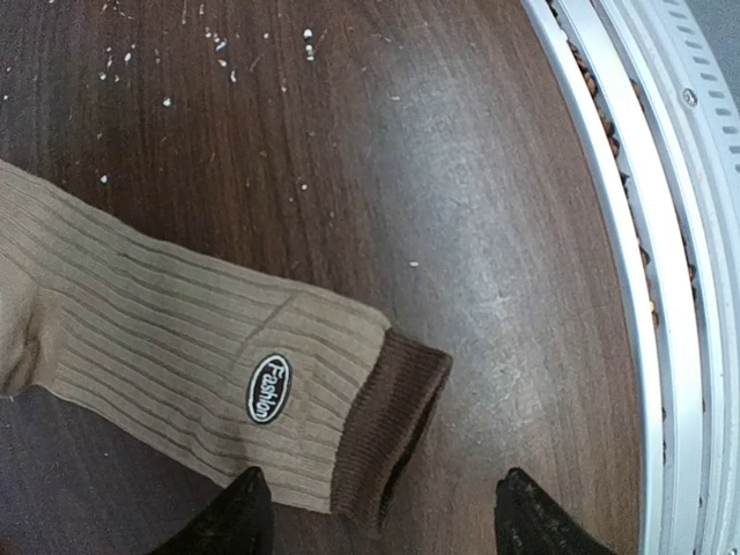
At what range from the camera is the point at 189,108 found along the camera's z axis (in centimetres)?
13.4

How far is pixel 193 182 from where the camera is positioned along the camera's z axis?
0.133 metres

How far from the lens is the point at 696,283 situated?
143 mm

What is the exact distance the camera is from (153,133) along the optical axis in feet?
0.436

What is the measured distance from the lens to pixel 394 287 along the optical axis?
137mm

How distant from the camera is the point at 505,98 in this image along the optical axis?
0.141m

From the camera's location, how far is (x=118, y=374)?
129 mm

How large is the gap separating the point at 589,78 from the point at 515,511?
0.176 meters

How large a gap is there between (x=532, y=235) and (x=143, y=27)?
0.201 metres

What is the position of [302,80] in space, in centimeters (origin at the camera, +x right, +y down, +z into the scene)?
(-3.1, -8.2, 13.7)

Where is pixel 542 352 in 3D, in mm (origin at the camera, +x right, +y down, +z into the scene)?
(62, 24, 139)

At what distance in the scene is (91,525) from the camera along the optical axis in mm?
126

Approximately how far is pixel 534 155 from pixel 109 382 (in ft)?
0.638

